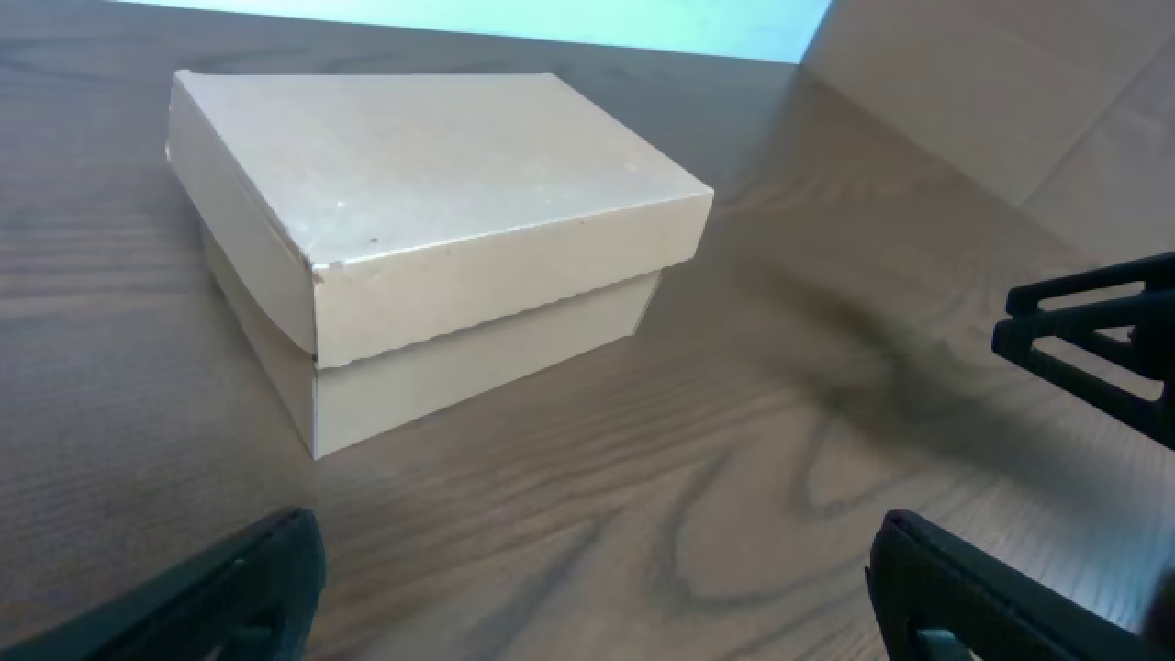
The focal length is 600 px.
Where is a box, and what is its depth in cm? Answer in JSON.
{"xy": [450, 223], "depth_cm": 21.0}
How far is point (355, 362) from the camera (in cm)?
21.8
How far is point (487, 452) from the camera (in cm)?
27.4
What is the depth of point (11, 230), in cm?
27.8
